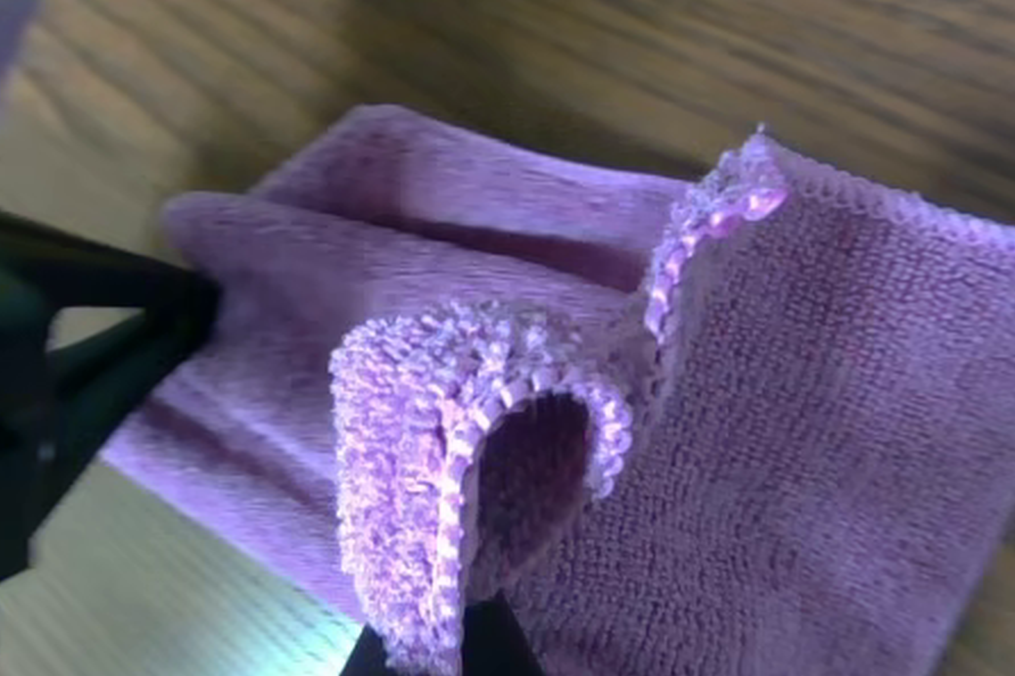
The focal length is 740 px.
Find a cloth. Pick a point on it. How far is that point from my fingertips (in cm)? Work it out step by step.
Where the fingertips would meet: pixel (428, 634), depth ≈ 9.5 cm
Cloth: pixel (394, 422), depth ≈ 8.3 cm
Ahead = object depth − fingertip depth = 8.3 − 9.5 = -1.2 cm
Right of the fingertips ≈ -0.4 cm
Down from the fingertips ≈ -2.8 cm
Total distance = √(ahead² + right² + down²) = √((-1.2)² + (-0.4)² + (-2.8)²) = 3.1 cm
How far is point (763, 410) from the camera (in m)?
0.146
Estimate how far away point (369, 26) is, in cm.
19.6
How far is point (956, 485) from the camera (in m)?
0.140
